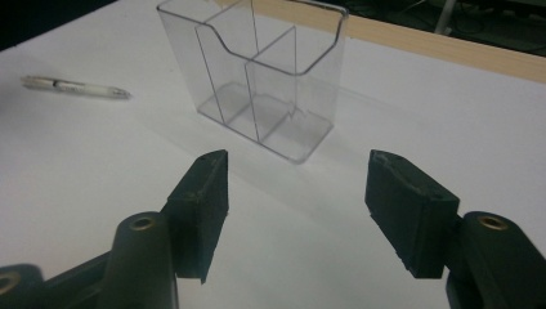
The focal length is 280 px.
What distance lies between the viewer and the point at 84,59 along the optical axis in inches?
14.37

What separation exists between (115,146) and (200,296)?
0.16 meters

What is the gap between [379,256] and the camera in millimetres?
177

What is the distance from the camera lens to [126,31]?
1.353 ft

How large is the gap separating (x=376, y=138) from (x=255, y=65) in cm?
12.6

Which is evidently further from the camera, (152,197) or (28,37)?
(28,37)

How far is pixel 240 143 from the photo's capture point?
249 millimetres

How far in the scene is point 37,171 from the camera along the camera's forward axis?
24.5cm

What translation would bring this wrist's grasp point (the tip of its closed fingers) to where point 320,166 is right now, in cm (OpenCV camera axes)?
(2.9, 0.4, 11.3)

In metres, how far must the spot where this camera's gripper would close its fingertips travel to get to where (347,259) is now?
0.10

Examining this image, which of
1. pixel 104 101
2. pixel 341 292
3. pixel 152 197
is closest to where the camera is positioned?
pixel 341 292

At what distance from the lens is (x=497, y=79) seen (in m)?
0.28

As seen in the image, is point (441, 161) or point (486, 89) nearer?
point (441, 161)

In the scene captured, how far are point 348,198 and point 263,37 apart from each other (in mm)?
149

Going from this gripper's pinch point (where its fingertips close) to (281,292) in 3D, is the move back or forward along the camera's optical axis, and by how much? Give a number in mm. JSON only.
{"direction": "forward", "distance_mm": 56}

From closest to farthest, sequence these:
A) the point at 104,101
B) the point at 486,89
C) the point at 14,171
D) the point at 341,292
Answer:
the point at 341,292
the point at 14,171
the point at 486,89
the point at 104,101

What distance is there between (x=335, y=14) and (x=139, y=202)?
0.20m

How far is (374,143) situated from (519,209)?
0.348 feet

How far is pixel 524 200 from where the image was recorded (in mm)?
194

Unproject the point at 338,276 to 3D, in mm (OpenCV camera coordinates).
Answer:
(40, 75, 172)

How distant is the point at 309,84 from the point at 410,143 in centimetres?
11.4

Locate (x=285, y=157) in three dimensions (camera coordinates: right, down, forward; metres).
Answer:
(0.011, 0.003, 0.235)

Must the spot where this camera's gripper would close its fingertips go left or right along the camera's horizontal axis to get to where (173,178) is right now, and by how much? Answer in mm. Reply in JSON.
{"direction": "left", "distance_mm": 90}

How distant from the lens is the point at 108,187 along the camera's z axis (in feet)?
0.75

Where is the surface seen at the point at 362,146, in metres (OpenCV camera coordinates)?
(0.076, -0.007, 0.236)

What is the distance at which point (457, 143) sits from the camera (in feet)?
0.75

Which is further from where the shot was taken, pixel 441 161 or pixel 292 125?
pixel 441 161
